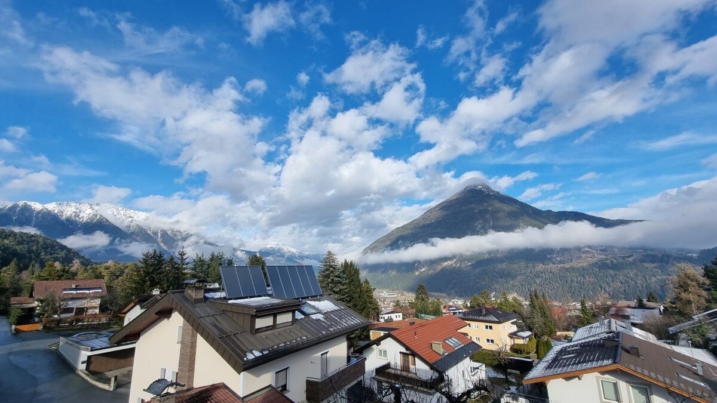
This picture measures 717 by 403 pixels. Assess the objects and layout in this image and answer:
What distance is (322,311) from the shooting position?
17.1 meters

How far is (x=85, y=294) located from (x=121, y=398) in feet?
147

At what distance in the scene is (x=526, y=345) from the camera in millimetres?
50875

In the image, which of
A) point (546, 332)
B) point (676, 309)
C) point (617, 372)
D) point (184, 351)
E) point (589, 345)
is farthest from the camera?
point (546, 332)

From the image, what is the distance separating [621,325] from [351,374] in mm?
29370

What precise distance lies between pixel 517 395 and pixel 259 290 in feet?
59.7

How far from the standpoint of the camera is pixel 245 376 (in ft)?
35.5

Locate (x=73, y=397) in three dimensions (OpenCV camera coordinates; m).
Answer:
(-18.76, 12.95, 19.97)

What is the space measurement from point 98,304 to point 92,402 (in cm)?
4375

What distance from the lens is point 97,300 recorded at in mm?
53219

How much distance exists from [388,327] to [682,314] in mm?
43562

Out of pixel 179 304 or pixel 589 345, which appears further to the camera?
pixel 589 345

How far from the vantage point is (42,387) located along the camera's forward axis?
69.7ft

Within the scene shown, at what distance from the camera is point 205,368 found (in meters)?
11.6

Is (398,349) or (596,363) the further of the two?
(398,349)

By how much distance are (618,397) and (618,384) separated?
2.27 feet

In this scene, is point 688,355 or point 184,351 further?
point 688,355

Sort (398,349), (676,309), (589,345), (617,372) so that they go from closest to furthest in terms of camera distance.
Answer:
(617,372), (589,345), (398,349), (676,309)

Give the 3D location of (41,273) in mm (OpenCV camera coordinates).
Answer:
(-61412, 14007, 58719)

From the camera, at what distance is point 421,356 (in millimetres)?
23844

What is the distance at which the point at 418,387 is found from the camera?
22.4m

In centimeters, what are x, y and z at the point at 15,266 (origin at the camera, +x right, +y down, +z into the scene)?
(-7624, 1446, 6731)

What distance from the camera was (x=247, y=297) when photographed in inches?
592
